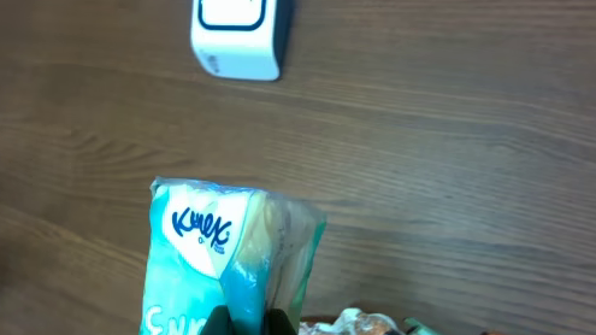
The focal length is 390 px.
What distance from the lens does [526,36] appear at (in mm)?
387

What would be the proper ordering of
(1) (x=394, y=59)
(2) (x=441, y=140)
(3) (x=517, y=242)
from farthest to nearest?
1. (1) (x=394, y=59)
2. (2) (x=441, y=140)
3. (3) (x=517, y=242)

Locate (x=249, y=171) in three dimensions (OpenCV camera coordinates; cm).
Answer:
(-5.2, 0.5, 41.8)

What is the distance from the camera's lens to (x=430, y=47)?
1.329ft

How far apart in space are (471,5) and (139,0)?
396 millimetres

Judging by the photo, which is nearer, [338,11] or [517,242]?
[517,242]

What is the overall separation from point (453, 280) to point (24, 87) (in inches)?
23.22

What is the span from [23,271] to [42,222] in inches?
2.62

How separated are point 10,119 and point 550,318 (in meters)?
0.666

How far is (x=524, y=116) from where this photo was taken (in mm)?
372

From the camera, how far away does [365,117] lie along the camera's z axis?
15.89 inches

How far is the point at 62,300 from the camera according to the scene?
1.424ft

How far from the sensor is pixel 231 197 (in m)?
0.093

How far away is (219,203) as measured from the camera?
0.093m

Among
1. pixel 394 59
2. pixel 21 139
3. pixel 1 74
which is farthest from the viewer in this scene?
pixel 1 74

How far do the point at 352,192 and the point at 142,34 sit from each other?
13.19 inches

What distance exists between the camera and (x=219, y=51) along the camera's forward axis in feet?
1.312

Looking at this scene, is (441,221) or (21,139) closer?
(441,221)

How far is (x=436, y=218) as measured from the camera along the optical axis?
0.368m

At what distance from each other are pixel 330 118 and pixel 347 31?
9.7cm

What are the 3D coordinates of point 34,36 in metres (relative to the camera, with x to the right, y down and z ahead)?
(-0.382, -0.190, 0.537)

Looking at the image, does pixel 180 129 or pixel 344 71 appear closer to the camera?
pixel 344 71

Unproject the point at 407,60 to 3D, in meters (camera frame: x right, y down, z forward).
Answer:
(0.108, -0.106, 0.407)
